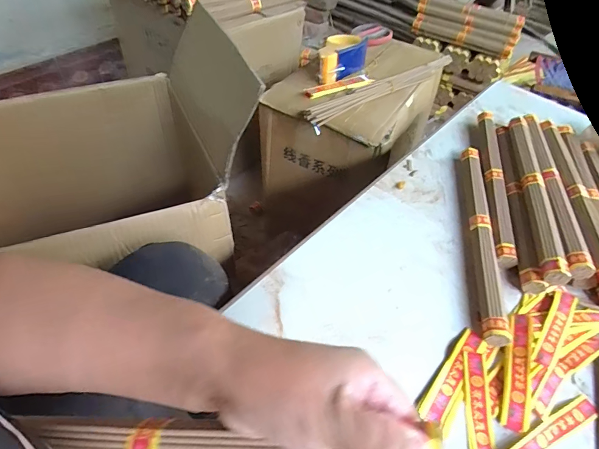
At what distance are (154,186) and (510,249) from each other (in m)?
0.662

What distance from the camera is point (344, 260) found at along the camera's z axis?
467 millimetres

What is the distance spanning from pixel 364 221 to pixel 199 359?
0.347m

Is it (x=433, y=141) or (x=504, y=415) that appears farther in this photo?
(x=433, y=141)

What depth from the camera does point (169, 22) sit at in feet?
2.922

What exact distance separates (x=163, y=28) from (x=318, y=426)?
38.39 inches

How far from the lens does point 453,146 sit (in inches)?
25.68

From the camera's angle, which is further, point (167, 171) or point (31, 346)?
point (167, 171)

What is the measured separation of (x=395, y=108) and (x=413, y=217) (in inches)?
12.56

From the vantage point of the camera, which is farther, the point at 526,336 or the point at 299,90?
the point at 299,90

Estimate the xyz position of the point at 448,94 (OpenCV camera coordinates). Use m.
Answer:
(0.516, -0.450, 1.347)

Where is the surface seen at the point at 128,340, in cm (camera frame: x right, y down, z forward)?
(-9.4, 6.4, 21.3)

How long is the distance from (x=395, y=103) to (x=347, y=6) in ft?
4.071

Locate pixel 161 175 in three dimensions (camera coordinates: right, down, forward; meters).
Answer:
(-0.287, -0.102, 0.810)

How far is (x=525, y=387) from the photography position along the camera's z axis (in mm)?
373

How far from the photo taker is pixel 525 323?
0.415 metres

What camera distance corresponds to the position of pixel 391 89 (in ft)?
2.585

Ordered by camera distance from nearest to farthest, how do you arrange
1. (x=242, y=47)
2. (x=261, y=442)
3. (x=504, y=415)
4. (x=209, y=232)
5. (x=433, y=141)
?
(x=261, y=442) → (x=504, y=415) → (x=209, y=232) → (x=433, y=141) → (x=242, y=47)

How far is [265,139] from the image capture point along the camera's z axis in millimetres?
811

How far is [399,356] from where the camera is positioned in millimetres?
401

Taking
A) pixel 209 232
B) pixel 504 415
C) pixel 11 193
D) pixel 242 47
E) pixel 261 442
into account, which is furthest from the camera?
pixel 242 47

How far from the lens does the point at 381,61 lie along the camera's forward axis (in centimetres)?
89.0

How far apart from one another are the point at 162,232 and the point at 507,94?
2.275 ft
